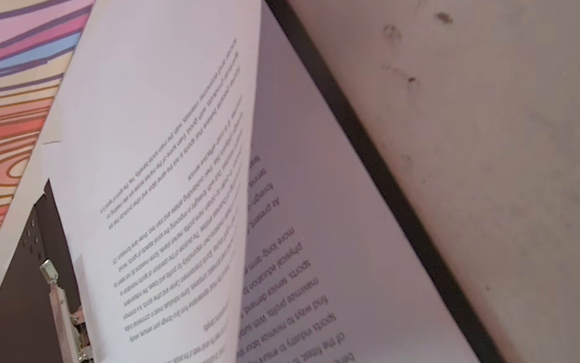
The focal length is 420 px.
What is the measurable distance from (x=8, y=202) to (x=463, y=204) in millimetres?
486

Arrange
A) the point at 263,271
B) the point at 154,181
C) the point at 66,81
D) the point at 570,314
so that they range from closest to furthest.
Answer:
the point at 570,314
the point at 263,271
the point at 154,181
the point at 66,81

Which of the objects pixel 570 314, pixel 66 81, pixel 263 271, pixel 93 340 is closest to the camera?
pixel 570 314

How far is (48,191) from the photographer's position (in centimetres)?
30.7

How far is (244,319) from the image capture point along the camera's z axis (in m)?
0.166

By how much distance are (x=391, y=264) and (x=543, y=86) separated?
5.5 cm

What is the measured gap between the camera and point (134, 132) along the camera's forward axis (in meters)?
0.228

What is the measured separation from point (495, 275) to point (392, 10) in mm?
78

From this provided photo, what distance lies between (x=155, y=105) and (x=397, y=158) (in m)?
0.134

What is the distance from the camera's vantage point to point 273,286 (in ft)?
0.523

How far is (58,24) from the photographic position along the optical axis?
313mm

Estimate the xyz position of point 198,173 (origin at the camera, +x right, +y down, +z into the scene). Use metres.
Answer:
(-0.043, -0.003, 0.190)

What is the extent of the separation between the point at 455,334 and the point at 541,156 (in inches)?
1.84

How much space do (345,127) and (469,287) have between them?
0.195 feet

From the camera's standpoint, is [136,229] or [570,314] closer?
[570,314]

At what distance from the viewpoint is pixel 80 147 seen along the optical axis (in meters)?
0.275

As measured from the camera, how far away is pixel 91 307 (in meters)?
0.251

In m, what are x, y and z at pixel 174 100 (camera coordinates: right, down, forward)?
(-0.059, -0.037, 0.206)

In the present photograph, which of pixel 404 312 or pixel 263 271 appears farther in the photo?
pixel 263 271

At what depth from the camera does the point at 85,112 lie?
10.71 inches

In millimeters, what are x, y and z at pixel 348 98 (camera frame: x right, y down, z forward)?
(17, -25, 148)

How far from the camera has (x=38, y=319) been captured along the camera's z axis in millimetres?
312

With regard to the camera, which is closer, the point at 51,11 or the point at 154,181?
the point at 154,181
